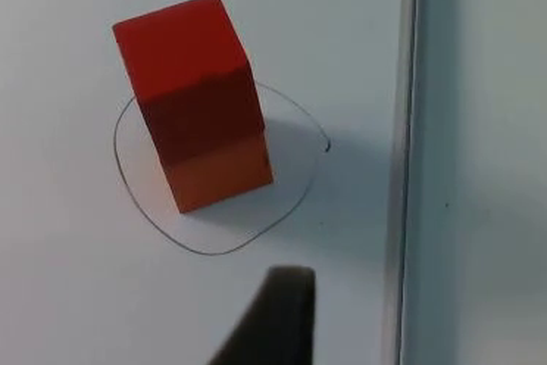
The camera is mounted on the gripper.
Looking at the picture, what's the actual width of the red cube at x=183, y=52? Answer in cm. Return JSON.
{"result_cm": 4.9}

